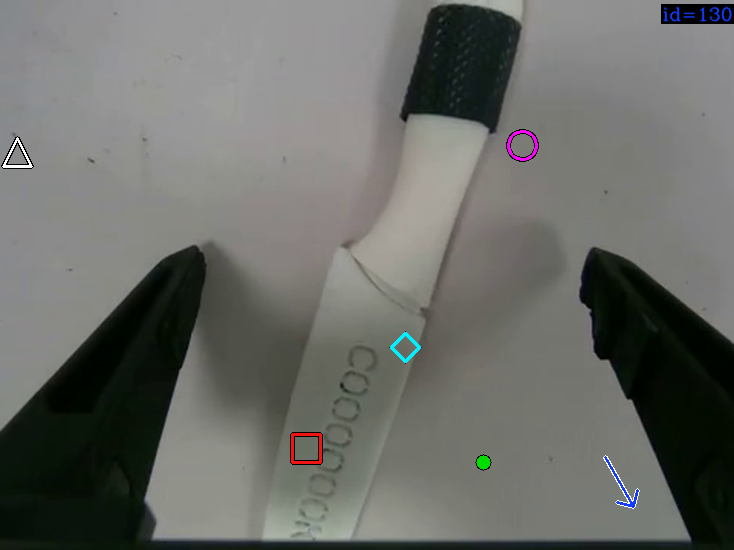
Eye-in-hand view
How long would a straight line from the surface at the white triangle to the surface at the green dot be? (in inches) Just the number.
5.4
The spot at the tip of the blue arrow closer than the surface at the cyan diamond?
No.
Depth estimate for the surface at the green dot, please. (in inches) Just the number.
5.4
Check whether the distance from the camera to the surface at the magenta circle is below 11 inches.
Yes.
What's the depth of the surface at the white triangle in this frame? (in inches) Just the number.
4.3
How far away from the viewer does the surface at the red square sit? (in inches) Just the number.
4.8
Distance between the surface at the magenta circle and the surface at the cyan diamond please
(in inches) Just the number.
2.2
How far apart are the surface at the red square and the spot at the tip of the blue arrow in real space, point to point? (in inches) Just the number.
3.7
